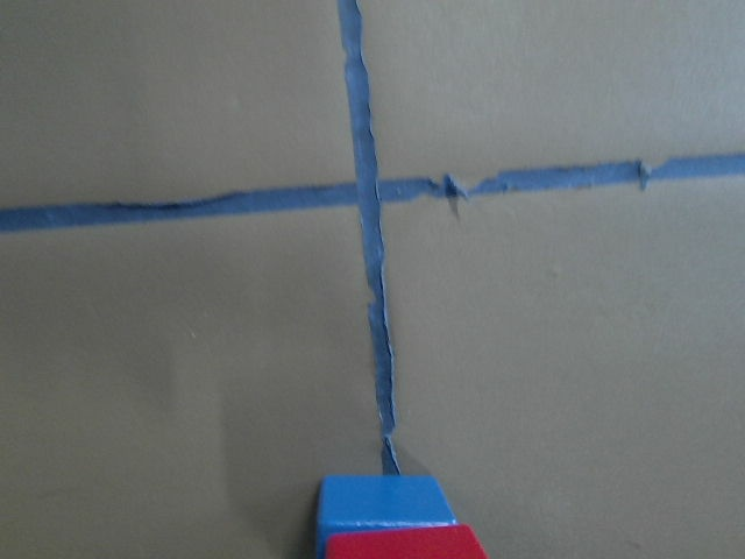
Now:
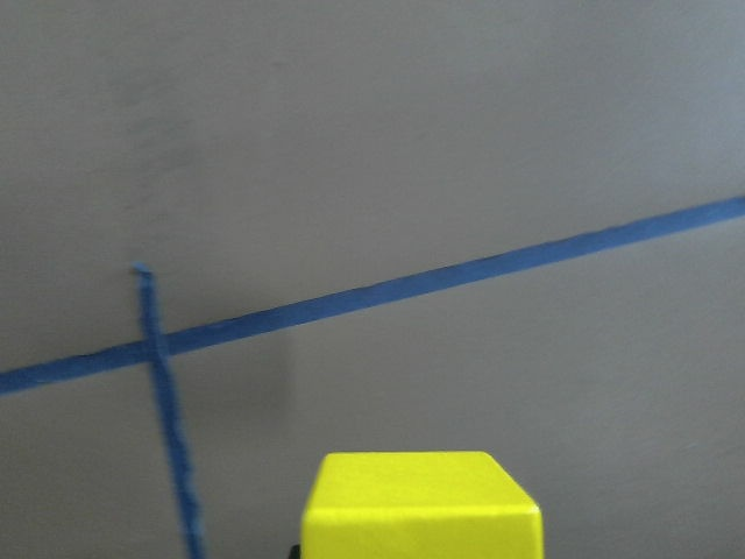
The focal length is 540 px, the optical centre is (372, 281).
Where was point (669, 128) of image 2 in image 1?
[85, 102]
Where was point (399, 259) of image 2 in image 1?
out of view
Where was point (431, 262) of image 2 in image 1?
out of view
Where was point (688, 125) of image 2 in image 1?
[109, 100]
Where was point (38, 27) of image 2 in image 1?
out of view
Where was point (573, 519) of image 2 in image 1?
out of view
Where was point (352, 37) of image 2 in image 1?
out of view
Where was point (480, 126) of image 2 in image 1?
out of view
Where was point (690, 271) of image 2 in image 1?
[93, 267]
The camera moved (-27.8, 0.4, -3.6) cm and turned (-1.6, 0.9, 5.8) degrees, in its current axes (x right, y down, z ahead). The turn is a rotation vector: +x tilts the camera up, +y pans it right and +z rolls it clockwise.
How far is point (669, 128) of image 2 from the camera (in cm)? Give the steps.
Same point in image 1: (85, 102)
Lens distortion: small
Corrected for the turn = (85, 102) rotated by (1.6, -0.9, -5.8) degrees = (54, 114)
Disparity in x = 54 − 669 = -615 px
Pixels from centre = 54 − 372 = -318 px
Depth = (focal length × move right − pixels from centre × move ahead) ÷ disparity = (540 × (-27.8) − (-318) × (-3.6)) ÷ (-615) = (-15012 − 1144.8) ÷ (-615) = -16156.8 ÷ (-615) = 26.3 cm
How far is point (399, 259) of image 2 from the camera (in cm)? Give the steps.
Same point in image 1: out of view, so can't triangulate
Depth by eye ≈ 25.2 cm
